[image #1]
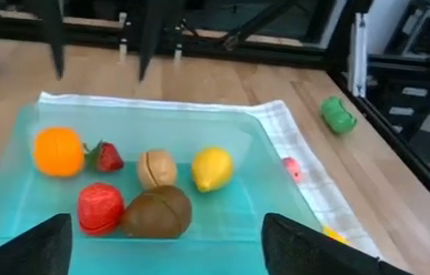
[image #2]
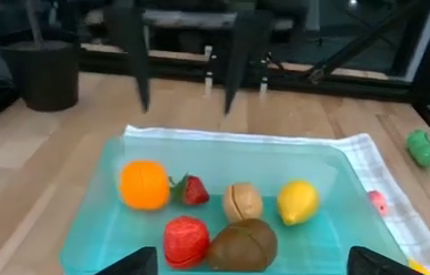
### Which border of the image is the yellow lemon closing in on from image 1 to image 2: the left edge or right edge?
right edge

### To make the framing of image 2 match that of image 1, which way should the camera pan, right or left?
right

